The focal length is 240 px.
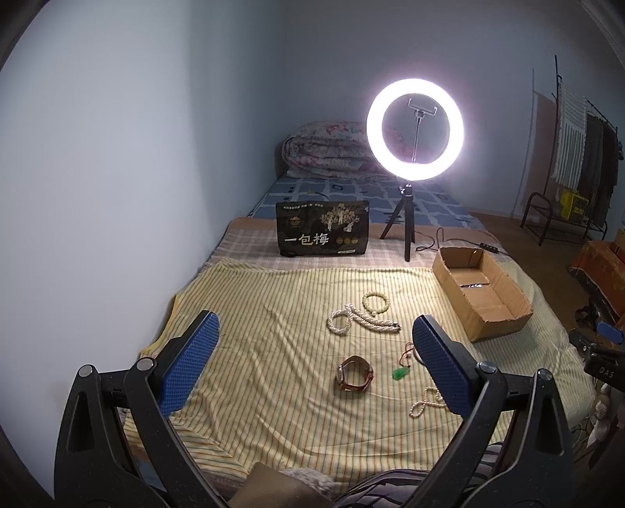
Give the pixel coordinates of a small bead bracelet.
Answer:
(376, 302)

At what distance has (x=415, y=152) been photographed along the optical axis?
53.6cm

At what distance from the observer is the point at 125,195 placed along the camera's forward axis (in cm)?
30.9

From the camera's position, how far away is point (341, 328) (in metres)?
0.433

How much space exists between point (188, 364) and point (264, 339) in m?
0.351

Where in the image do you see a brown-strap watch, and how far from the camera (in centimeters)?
(354, 374), 34.9 centimeters

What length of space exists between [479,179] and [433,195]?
103.1cm

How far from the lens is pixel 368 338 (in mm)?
408

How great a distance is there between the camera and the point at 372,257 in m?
0.641

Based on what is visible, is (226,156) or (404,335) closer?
(404,335)

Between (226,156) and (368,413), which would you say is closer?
(368,413)

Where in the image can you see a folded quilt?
[328,151]

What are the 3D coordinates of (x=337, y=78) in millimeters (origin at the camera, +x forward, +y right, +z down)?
(1420, 176, -1208)

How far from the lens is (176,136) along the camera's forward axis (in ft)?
1.399

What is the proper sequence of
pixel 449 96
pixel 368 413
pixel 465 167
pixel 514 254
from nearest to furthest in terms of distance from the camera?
pixel 368 413 → pixel 449 96 → pixel 514 254 → pixel 465 167

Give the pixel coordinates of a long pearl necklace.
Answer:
[363, 321]

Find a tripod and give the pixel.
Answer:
(415, 137)

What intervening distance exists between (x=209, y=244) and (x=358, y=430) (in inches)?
22.99

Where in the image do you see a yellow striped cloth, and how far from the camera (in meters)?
[274,313], 0.459 meters

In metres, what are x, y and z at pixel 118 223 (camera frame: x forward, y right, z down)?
(0.299, -0.317, -0.039)

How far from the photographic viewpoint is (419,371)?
340mm

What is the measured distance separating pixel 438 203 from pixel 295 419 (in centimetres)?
113.3

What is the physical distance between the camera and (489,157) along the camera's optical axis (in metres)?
1.588
